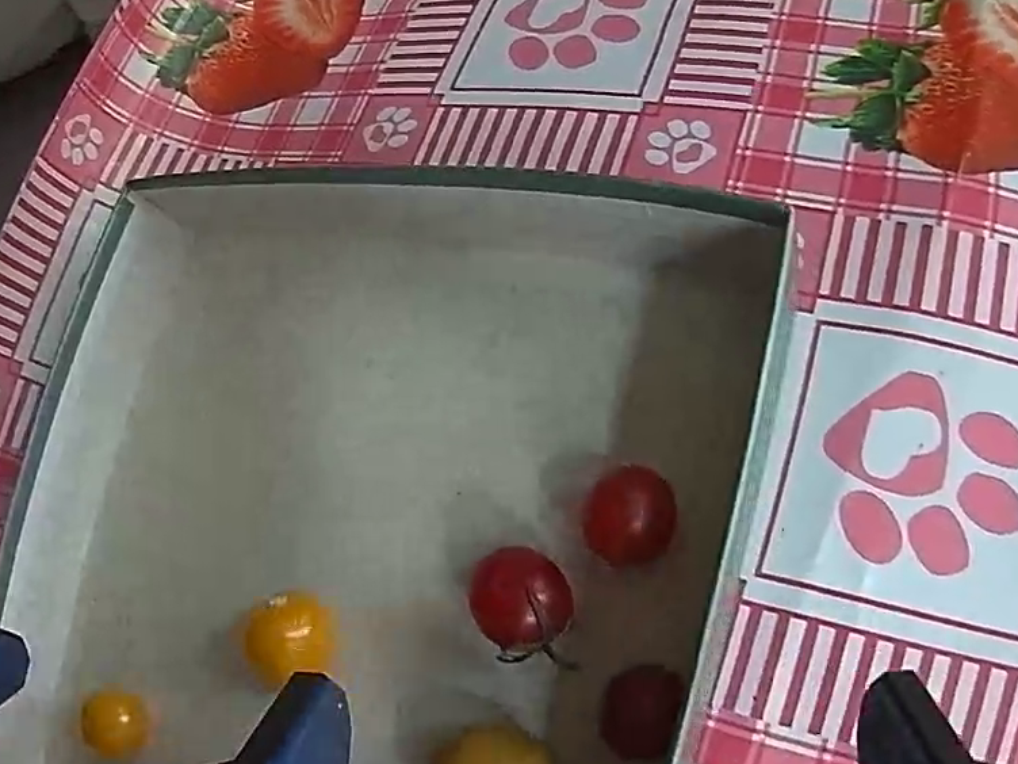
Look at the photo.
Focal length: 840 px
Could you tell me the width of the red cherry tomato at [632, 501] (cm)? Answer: It's about 2.1cm across.
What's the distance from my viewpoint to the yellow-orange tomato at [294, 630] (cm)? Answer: Maybe 19.0cm.
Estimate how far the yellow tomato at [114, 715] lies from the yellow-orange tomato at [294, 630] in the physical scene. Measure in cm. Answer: Best guess: 7.0cm.
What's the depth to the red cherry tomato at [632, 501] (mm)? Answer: 180mm, roughly.
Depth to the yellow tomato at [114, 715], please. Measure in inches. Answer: Around 7.8in.
